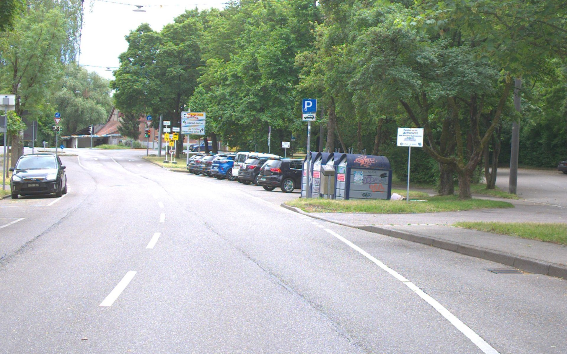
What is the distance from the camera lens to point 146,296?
10.9 metres

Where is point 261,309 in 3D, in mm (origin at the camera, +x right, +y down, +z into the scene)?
(-200, 1349, 10089)

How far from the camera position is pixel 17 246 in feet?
54.5

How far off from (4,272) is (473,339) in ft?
22.5

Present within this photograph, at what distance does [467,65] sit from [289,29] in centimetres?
2505

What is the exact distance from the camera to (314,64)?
163 ft

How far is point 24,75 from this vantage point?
55829mm

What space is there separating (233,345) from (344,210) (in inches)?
719

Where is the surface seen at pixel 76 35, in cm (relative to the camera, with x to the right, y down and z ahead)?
(-1256, -841, 6201)

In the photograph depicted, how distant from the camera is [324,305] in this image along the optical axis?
10330 mm

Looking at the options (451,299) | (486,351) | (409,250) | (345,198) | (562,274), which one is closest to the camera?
(486,351)

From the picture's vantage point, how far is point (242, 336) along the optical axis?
8.72m

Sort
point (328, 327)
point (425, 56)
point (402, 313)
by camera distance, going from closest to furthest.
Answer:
point (328, 327)
point (402, 313)
point (425, 56)

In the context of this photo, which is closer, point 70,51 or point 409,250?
point 409,250

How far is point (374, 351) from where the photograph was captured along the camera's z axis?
8.13 m

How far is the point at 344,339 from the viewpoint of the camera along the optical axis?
28.4 ft

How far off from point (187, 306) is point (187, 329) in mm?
1274

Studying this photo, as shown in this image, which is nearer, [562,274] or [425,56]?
[562,274]

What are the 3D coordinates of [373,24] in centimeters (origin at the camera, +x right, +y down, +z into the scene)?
(269, -435, 2965)

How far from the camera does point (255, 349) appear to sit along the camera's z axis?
26.8 feet

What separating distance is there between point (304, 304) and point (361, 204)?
53.6 ft

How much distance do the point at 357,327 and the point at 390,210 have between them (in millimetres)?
17262

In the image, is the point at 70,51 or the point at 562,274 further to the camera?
the point at 70,51
